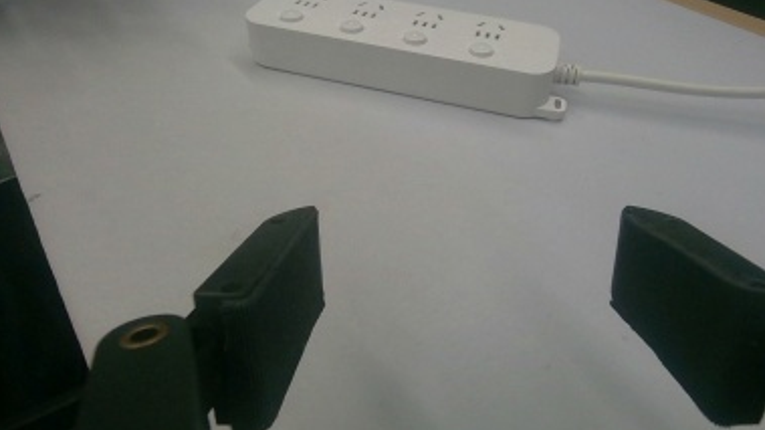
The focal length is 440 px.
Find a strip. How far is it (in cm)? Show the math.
Position in the image: (400, 47)
Opposite edges: (247, 23), (552, 74)
Size in the image = sqrt((552 - 247)^2 + (74 - 23)^2) = 309 px
Physical size ≈ 19.2 cm
Distance = focal length * physical size / size in the image = 440 * 19.2 / 309 = 27.3 cm
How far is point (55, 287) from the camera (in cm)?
17.4
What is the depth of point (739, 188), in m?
0.24
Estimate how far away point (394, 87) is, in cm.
28.0
